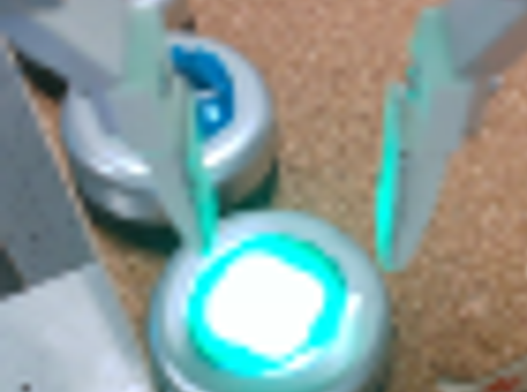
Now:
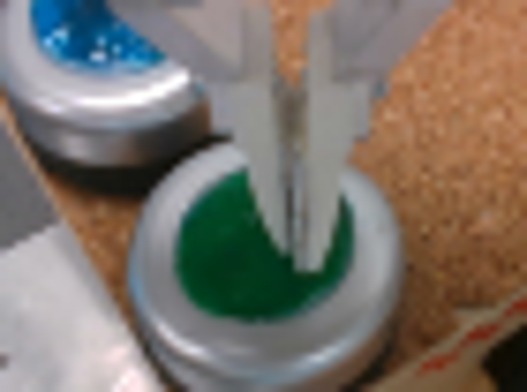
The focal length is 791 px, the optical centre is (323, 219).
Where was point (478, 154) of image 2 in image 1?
[473, 244]
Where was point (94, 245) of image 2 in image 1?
[124, 290]
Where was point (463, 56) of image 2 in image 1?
[469, 156]
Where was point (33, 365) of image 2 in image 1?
out of view
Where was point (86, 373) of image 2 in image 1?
out of view
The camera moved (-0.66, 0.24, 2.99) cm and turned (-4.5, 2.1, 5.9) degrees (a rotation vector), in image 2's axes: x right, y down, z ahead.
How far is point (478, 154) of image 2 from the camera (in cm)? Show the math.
Match in image 1: (473, 244)
Lens distortion: small
With the camera's turn undone = (473, 244) rotated by (4.5, -2.1, -5.9) degrees = (442, 168)
Shift in x = 442 - 478 = -36 px
Pixels from centre = 442 - 323 = 119 px
Depth = (focal length × move right - pixels from centre × move ahead) / shift = (791 × (-0.66) - 119 × 2.99) / (-36) = (-522.06 - 355.81) / (-36) = -877.87 / (-36) = 24.4 cm
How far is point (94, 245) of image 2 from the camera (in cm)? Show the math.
Match in image 1: (124, 290)
Lens distortion: small
With the camera's turn undone = (124, 290) rotated by (4.5, -2.1, -5.9) degrees = (99, 250)
Shift in x = 99 - 94 = 5 px, too small to triangulate
Depth ≈ 22.8 cm
